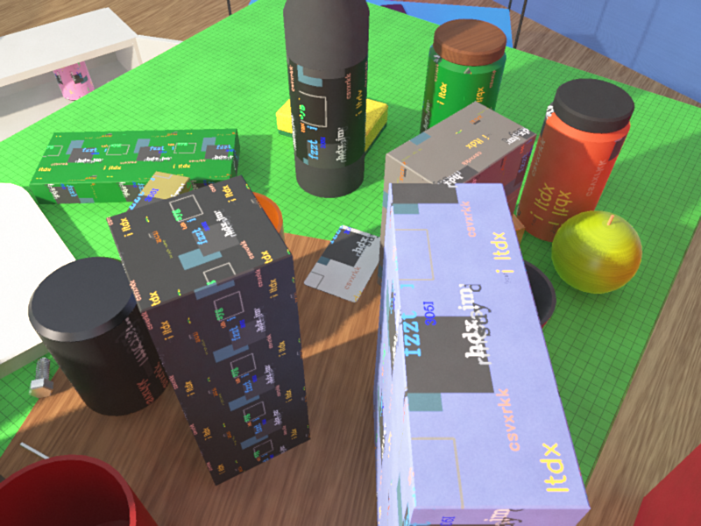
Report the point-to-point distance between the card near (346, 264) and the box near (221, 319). Approximately 27.4 cm
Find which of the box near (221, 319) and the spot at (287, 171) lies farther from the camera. The spot at (287, 171)
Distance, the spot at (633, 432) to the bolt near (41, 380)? Approximately 141.5 cm
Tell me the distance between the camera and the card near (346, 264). Approximately 56.1 cm
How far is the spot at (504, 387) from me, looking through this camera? Approximately 22.3 cm
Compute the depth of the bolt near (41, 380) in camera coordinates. Approximately 45.8 cm
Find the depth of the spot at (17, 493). Approximately 32.5 cm
